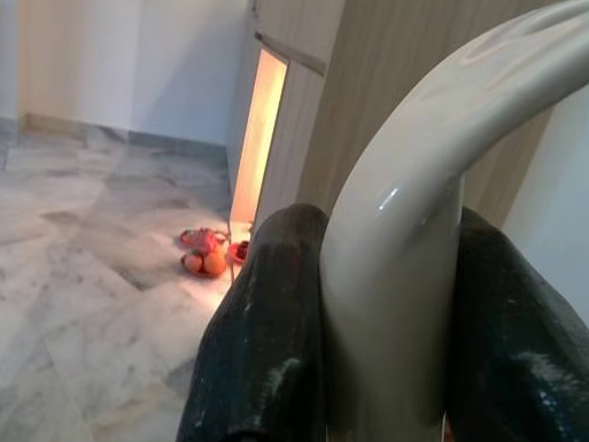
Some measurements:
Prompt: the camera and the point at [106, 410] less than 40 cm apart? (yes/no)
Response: no

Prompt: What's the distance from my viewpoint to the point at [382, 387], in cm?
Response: About 7 cm.

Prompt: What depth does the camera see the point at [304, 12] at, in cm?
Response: 105 cm.

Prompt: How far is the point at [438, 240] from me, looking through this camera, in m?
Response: Estimated at 0.06 m.

